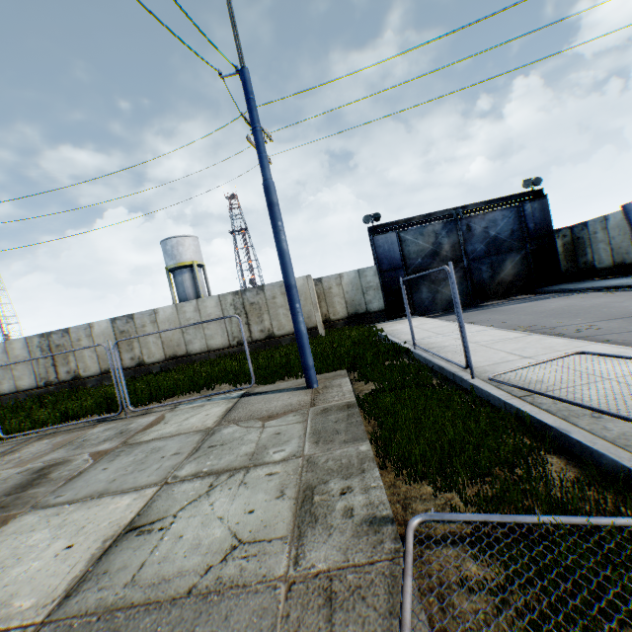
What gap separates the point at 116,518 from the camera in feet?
12.2

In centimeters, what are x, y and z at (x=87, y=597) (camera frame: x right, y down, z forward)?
(-189, 234, 262)

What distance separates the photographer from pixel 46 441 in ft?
26.5

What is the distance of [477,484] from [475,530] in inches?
20.8

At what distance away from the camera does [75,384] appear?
1678 cm

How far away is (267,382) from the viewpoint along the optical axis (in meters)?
9.96

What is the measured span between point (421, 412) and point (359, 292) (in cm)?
1574

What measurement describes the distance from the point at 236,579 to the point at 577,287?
1999 cm

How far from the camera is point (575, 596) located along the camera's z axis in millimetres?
2000

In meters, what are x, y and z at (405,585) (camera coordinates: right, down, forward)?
(0.58, 1.76, 2.07)

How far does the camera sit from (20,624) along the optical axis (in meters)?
2.49

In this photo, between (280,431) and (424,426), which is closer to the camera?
(424,426)

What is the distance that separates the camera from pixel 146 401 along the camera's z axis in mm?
10688

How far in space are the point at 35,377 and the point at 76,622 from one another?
2055 centimetres

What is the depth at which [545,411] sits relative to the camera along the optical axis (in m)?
4.09

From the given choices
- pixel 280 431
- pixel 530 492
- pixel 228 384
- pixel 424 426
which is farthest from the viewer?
pixel 228 384

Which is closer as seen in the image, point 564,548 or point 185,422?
point 564,548

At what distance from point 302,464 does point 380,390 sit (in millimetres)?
3025

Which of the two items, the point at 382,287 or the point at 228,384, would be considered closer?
the point at 228,384

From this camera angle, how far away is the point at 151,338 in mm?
17312

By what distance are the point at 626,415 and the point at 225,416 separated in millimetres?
6527

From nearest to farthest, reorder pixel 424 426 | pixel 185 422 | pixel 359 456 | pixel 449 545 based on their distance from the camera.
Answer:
pixel 449 545
pixel 359 456
pixel 424 426
pixel 185 422

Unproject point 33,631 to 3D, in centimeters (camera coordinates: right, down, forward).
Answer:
(-215, 240, 240)
